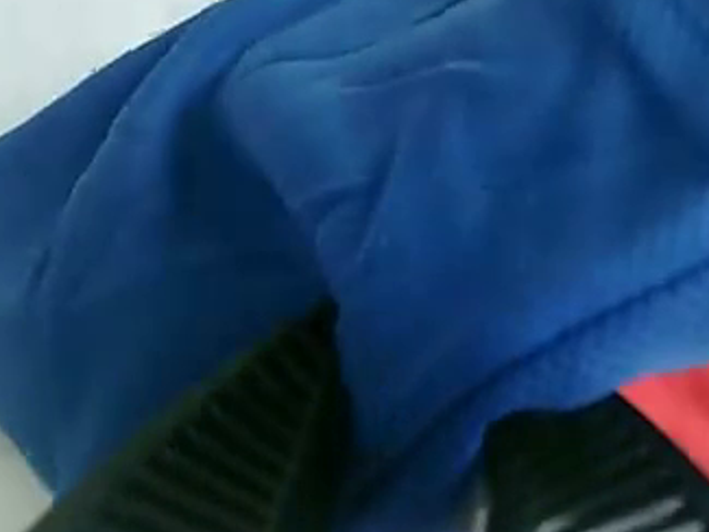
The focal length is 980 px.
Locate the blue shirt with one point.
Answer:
[467, 177]

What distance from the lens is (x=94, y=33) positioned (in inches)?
10.28

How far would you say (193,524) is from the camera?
0.309ft

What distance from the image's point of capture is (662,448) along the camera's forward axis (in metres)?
0.10

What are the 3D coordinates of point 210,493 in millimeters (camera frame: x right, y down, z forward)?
(-13, 21, 98)

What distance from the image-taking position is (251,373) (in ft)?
0.38

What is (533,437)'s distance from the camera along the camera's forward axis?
0.10 metres

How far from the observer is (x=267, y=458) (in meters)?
0.10

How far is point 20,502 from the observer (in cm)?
25.5

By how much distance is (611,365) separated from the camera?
0.10 metres

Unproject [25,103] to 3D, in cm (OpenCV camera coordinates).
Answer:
(-8.3, -4.2, 25.8)
